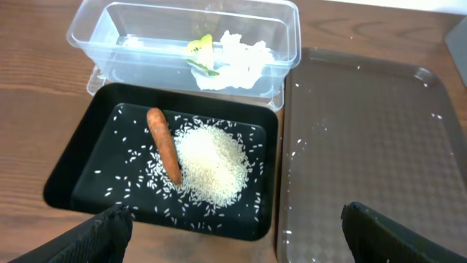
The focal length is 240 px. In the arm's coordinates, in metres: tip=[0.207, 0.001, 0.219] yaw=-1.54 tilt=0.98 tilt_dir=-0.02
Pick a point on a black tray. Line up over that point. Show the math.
Black tray: at (98, 150)
Where the gripper would land: (217, 250)
Gap right in the picture: about -0.178 m
Gap up in the picture: about 0.127 m
Picture right, in the arm's axes = (cos(yaw), sin(yaw)) = (cos(-1.54), sin(-1.54)) = (0.031, -1.000)
Picture up, in the arm's axes = (-sin(yaw), cos(yaw)) = (1.000, 0.031)
Move = gap right * picture right + gap up * picture up = -0.178 * (0.031, -1.000) + 0.127 * (1.000, 0.031) = (0.121, 0.182) m
Target = tip + move = (0.207, 0.001) + (0.121, 0.182) = (0.328, 0.183) m
Distance to move = sqrt(0.121^2 + 0.182^2) = 0.219 m
Lined up to begin with (within 0.02 m)? 0.219 >= 0.02, so no
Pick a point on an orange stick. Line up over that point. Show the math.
Orange stick: at (156, 117)
Where the gripper would land: (217, 250)
Gap right in the picture: about -0.097 m
Gap up in the picture: about 0.169 m
Picture right, in the arm's axes = (cos(yaw), sin(yaw)) = (cos(-1.54), sin(-1.54)) = (0.031, -1.000)
Picture up, in the arm's axes = (-sin(yaw), cos(yaw)) = (1.000, 0.031)
Move = gap right * picture right + gap up * picture up = -0.097 * (0.031, -1.000) + 0.169 * (1.000, 0.031) = (0.166, 0.102) m
Target = tip + move = (0.207, 0.001) + (0.166, 0.102) = (0.373, 0.103) m
Distance to move = sqrt(0.166^2 + 0.102^2) = 0.195 m
Lined up to begin with (within 0.02 m)? 0.195 >= 0.02, so no
